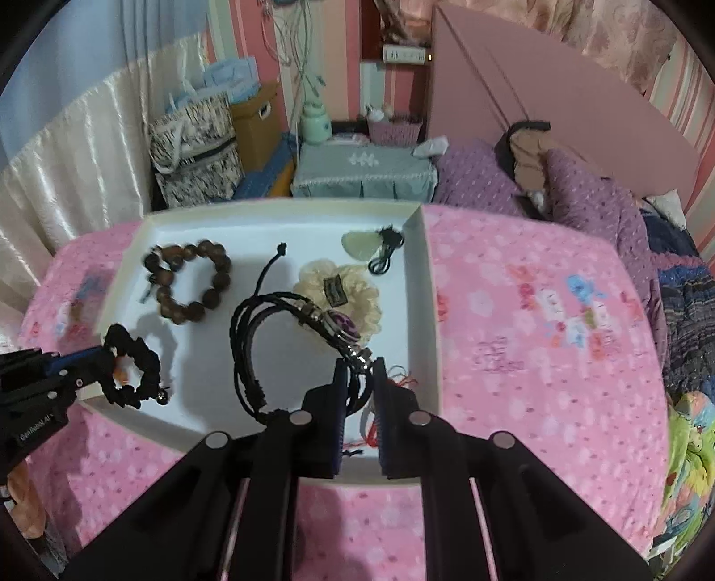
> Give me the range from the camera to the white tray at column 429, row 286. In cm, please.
Close to 21 centimeters.
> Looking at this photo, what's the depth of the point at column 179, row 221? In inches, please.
It's about 11 inches away.
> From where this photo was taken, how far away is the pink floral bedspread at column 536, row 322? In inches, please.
About 8 inches.
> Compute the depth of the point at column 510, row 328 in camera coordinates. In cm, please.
Somewhere near 21 centimeters.
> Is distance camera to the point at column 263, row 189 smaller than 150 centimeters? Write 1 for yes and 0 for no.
1
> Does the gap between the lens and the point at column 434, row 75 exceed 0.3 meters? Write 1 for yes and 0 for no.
1
